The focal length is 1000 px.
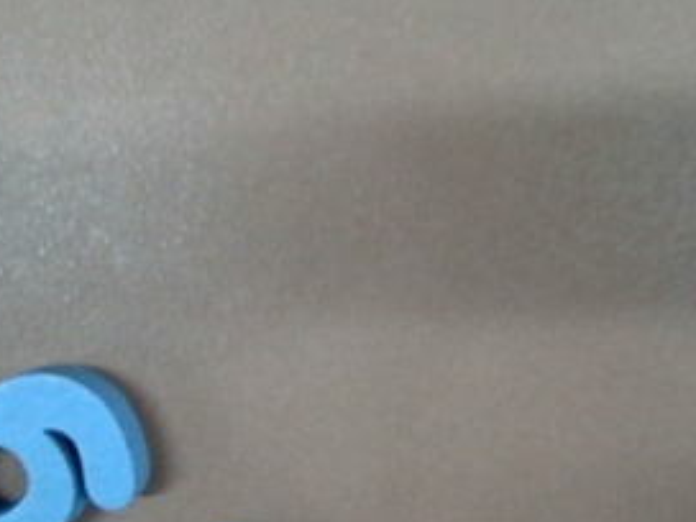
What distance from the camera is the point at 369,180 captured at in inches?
5.47

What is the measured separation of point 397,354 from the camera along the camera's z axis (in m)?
0.140

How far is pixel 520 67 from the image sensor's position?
0.136 m

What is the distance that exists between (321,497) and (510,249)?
0.045 meters

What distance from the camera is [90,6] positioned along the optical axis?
5.52 inches

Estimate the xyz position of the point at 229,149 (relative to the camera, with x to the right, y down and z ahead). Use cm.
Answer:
(-1.6, -1.5, 14.0)

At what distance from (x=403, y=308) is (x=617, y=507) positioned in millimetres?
42

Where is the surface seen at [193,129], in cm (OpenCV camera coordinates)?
(-2.1, -1.8, 14.0)

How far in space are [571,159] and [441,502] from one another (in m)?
0.052

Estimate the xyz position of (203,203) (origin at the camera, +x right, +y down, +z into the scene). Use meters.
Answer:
(-0.020, -0.008, 0.141)

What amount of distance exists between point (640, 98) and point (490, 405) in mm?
47

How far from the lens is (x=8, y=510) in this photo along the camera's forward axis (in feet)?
0.466

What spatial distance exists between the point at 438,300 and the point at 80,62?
60 mm

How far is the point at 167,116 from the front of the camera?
141 mm

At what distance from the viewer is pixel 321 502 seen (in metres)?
0.143

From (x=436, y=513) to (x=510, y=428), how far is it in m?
0.016

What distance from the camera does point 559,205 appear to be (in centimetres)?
13.7

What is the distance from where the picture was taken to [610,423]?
0.139 meters
